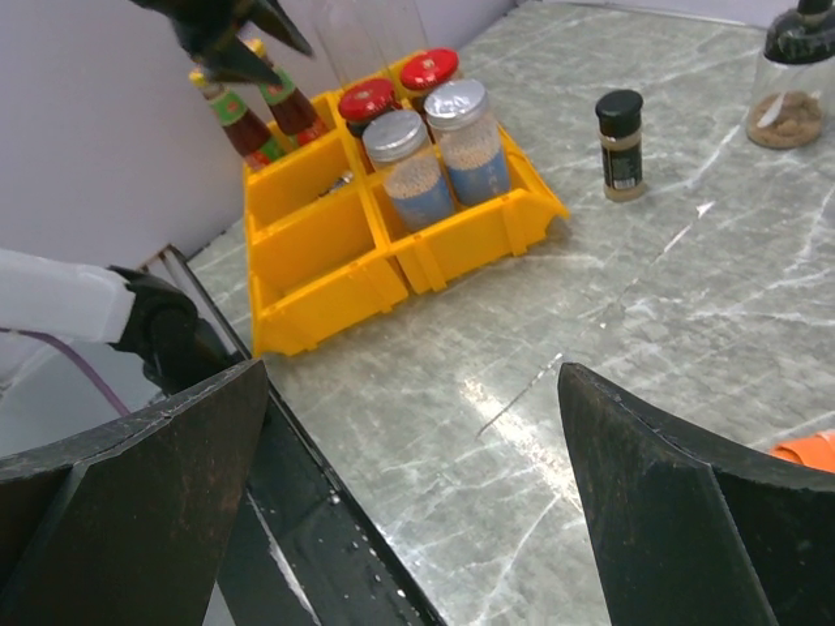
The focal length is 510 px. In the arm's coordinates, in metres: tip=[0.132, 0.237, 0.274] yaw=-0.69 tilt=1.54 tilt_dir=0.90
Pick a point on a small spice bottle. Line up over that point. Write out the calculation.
Small spice bottle: pixel (619, 107)
Going straight down, the gripper lands at: (555, 566)
Error right in the image ≈ 0.121 m
Error up in the image ≈ 0.345 m
Image right, in the arm's axes = (cos(yaw), sin(yaw)) = (cos(-0.69), sin(-0.69)) = (0.771, -0.637)
Image up, in the arm's axes = (-sin(yaw), cos(yaw)) = (0.637, 0.771)
Move = error right × image right + error up × image up = 0.121 × (0.771, -0.637) + 0.345 × (0.637, 0.771) = (0.313, 0.189) m
New position = tip + move = (0.132, 0.237) + (0.313, 0.189) = (0.445, 0.426) m
Distance to move = √(0.313² + 0.189²) = 0.366 m
Lined up before moving (within 0.02 m)? 0.366 ≥ 0.02, so no
